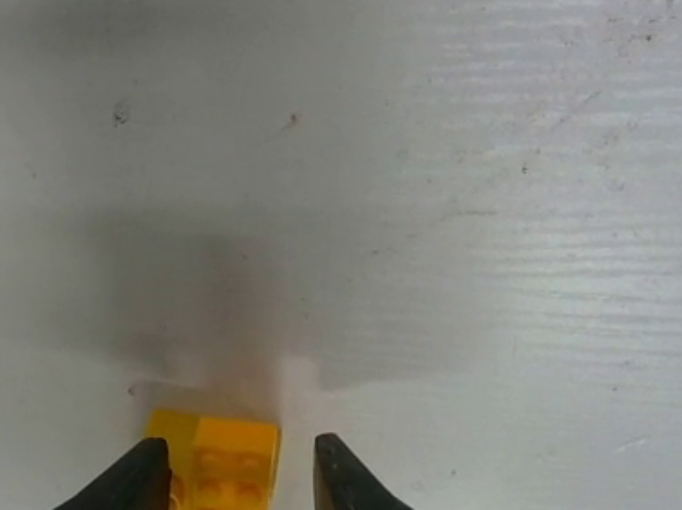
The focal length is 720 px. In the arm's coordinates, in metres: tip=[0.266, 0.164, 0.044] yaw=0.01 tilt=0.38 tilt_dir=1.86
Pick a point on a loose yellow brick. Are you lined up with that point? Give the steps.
Loose yellow brick: pixel (217, 492)
Where the gripper would land: (254, 393)
Error right in the image ≈ -0.006 m
Error up in the image ≈ -0.013 m
Image right, in the arm's axes = (cos(yaw), sin(yaw)) = (cos(0.01), sin(0.01)) = (1.000, 0.010)
Image up, in the arm's axes = (-sin(yaw), cos(yaw)) = (-0.010, 1.000)
Move = error right × image right + error up × image up = -0.006 × (1.000, 0.010) + (-0.013) × (-0.010, 1.000) = (-0.006, -0.013) m
New position = tip + move = (0.266, 0.164) + (-0.006, -0.013) = (0.260, 0.151) m
Length of the move = √((-0.006)² + (-0.013)²) = 0.014 m
Lined up (within 0.02 m)? 0.014 < 0.02, so yes
